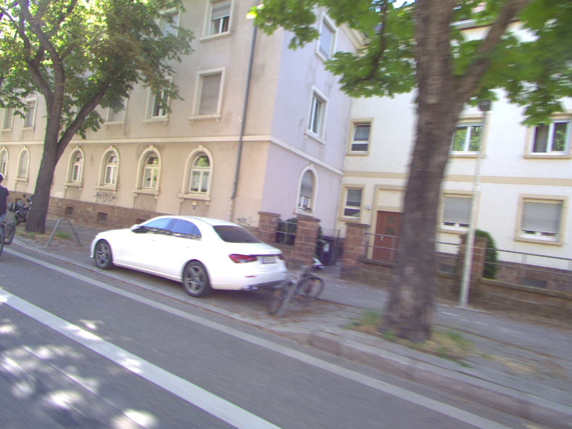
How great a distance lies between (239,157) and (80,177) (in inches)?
411

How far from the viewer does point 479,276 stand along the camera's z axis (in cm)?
847

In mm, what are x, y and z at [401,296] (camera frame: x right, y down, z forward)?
(1629, 1121, 5063)

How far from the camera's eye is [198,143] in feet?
46.3

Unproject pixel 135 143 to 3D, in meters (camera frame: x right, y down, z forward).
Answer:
(-6.68, -3.05, 16.18)

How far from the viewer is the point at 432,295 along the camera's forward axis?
198 inches

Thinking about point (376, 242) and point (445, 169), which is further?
point (376, 242)

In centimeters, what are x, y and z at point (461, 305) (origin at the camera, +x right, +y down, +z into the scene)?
(413, 207, 840)

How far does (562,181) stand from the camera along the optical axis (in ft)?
41.5

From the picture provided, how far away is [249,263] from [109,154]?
13892 mm

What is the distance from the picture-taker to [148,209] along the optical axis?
15.5 m

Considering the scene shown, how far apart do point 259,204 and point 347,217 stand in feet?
28.6

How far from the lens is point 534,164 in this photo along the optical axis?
13159 millimetres

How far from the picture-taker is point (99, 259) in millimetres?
8474

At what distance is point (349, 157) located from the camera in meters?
17.1

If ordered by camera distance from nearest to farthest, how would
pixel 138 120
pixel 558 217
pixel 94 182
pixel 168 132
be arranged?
pixel 558 217 → pixel 168 132 → pixel 138 120 → pixel 94 182

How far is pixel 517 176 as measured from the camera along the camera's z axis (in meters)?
13.4

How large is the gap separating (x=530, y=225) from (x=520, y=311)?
22.0ft

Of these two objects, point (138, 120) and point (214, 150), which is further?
point (138, 120)

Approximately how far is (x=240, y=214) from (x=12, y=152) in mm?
19517

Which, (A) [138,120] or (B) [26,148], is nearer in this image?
(A) [138,120]

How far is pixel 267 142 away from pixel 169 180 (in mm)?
4973

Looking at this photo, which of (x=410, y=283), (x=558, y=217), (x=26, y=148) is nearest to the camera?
(x=410, y=283)
